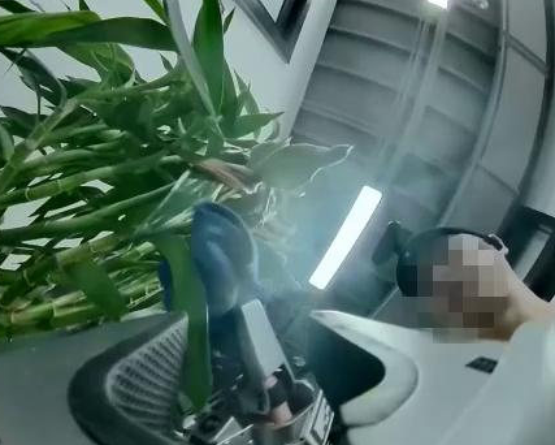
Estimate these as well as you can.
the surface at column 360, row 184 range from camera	2.3 meters
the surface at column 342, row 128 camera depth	2.2 meters
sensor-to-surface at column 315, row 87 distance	2.2 meters
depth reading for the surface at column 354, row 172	2.3 meters
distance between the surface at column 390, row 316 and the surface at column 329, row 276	1.0 meters
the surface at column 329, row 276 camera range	2.5 meters
